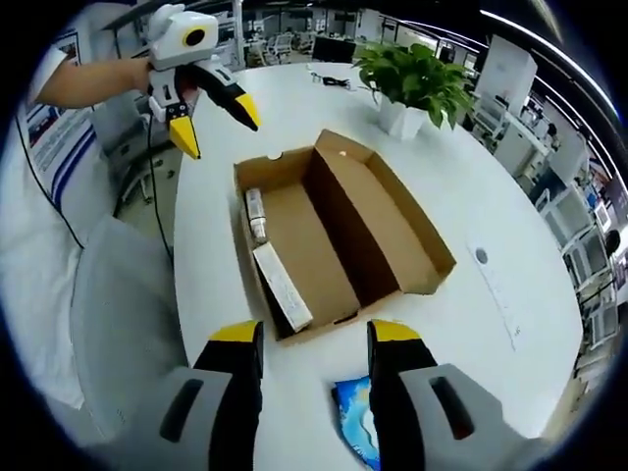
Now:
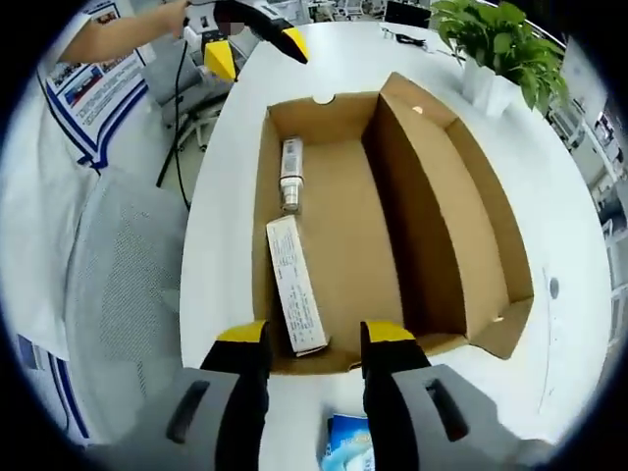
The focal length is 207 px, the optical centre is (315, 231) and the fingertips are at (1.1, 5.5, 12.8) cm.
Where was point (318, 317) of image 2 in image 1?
[302, 301]
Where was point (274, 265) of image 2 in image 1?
[265, 275]
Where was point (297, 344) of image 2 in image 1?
[294, 323]
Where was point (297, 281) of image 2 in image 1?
[283, 282]
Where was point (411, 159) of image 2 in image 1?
[341, 193]
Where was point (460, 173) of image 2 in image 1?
[379, 192]
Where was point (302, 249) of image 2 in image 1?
[281, 262]
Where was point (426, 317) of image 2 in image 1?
[372, 290]
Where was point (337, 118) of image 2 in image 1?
[284, 168]
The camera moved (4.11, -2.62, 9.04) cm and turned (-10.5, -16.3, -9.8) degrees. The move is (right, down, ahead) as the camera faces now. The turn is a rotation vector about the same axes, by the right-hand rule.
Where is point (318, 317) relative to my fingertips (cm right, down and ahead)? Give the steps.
In image 1: (302, 301)
Lens distortion: small
Corrected for the turn = (302, 301) rotated by (10.5, 16.3, 9.8) degrees = (352, 263)
Parallax in y = 263 - 317 = -54 px
Pixels from centre = 263 - 231 = 32 px
Depth = (focal length × move down - pixels from centre × move ahead) / parallax = (207 × (-2.62) - 32 × 9.04) / (-54) = (-542.34 - 289.28) / (-54) = -831.62 / (-54) = 15.4 cm
Right of the camera ≈ 0.3 cm
Down from the camera ≈ 6.8 cm
Offset = (right, down, depth) - fingertips = (0.3, 6.8, 15.4) - (1.1, 5.5, 12.8) = (-0.8, 1.3, 2.6) cm
Would the fingertips close on that exact spot? no
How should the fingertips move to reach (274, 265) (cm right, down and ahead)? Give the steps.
In image 1: (265, 275)
Lens distortion: small
Corrected for the turn = (265, 275) rotated by (10.5, 16.3, 9.8) degrees = (322, 232)
Parallax in x = 322 - 274 = 48 px
Pixels from centre = 322 - 315 = 7 px
Depth = (focal length × move right - pixels from centre × move ahead) / parallax = (207 × 4.11 - 7 × 9.04) / 48 = (850.77 - 63.28) / 48 = 787.49 / 48 = 16.4 cm
Right of the camera = (x - centre x) × depth / focal length = (274 - 315) × 16.4 / 207 = -3.2 cm
Down from the camera = (y - centre y) × depth / focal length = (265 - 231) × 16.4 / 207 = 2.7 cm
Offset = (right, down, depth) - fingertips = (-3.2, 2.7, 16.4) - (1.1, 5.5, 12.8) = (-4.3, -2.8, 3.6) cm
Would the fingertips close on that exact spot? no
